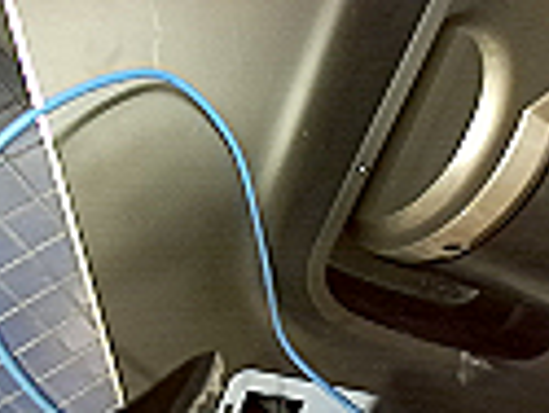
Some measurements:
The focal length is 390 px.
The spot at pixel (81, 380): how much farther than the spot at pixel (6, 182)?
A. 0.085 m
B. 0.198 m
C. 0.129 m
A
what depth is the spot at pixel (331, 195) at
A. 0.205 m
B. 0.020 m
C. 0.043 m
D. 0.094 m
A
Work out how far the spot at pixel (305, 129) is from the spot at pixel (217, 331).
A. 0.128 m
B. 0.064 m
A
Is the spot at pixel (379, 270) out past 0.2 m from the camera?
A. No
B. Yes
B
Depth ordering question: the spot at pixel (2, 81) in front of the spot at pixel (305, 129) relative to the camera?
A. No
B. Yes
A
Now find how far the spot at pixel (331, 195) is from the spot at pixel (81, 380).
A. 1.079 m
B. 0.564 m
B
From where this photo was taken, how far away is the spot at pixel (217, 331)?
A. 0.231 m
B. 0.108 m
A
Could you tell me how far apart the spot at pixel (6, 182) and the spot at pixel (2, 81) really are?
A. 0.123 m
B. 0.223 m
A
